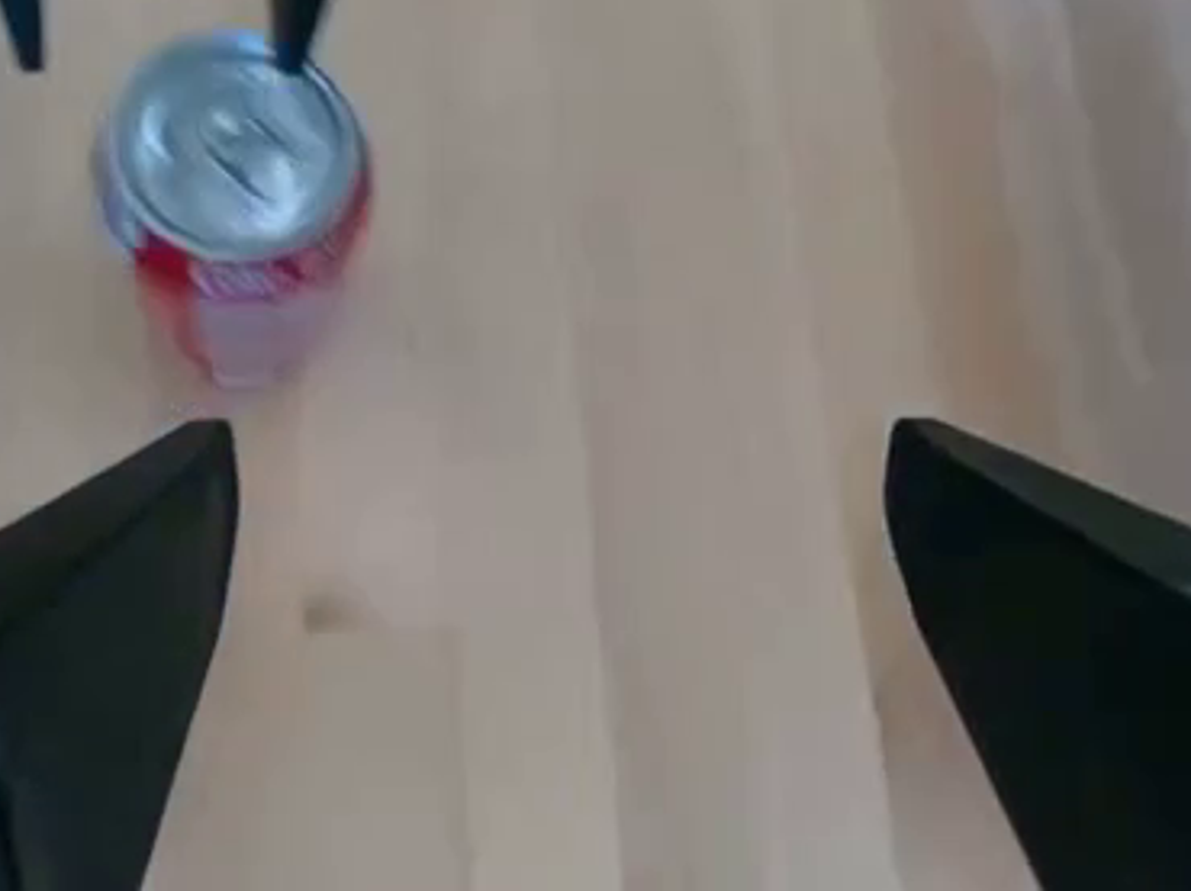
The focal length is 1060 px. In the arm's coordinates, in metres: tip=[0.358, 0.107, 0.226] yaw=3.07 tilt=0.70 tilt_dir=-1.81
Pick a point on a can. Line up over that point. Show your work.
Can: at (233, 168)
Going straight down, the gripper lands at: (401, 614)
Offset right in the image ≈ -0.048 m
Offset up in the image ≈ 0.087 m
Image right, in the arm's axes = (cos(yaw), sin(yaw)) = (cos(3.07), sin(3.07)) = (-0.997, 0.072)
Image up, in the arm's axes = (-sin(yaw), cos(yaw)) = (-0.072, -0.997)
Move = offset right × image right + offset up × image up = -0.048 × (-0.997, 0.072) + 0.087 × (-0.072, -0.997) = (0.042, -0.090) m
Target = tip + move = (0.358, 0.107) + (0.042, -0.090) = (0.400, 0.017) m
Distance to move = √(0.042² + (-0.090)²) = 0.099 m
Lined up already (within 0.02 m)? 0.099 ≥ 0.02, so no
